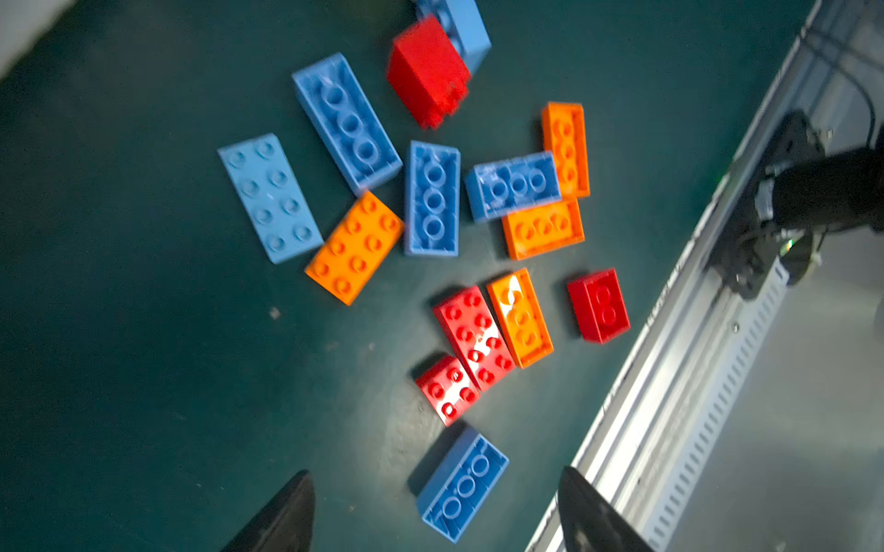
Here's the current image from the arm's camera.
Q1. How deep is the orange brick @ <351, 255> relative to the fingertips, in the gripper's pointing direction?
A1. 12.4 cm

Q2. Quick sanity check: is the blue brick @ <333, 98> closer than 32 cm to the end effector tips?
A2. Yes

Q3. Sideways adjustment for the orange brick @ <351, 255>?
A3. 5.4 cm to the left

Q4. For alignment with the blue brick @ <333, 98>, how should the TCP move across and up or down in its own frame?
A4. 6.2 cm to the left, 10.2 cm up

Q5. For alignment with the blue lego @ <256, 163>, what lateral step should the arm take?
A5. 10.4 cm to the left

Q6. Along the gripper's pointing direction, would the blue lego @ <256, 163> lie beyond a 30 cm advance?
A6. No

